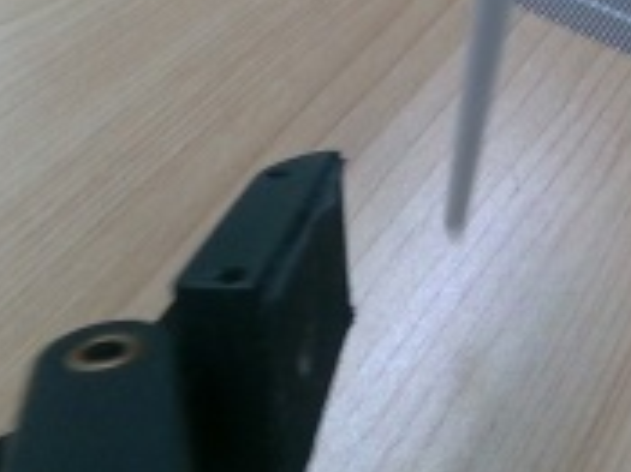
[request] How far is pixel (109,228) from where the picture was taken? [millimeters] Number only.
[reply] 198
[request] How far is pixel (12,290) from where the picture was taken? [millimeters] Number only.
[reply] 193
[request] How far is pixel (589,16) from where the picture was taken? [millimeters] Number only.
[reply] 211
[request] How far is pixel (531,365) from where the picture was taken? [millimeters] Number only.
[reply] 163
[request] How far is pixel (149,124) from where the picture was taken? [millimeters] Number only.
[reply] 213
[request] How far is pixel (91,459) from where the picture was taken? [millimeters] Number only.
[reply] 68
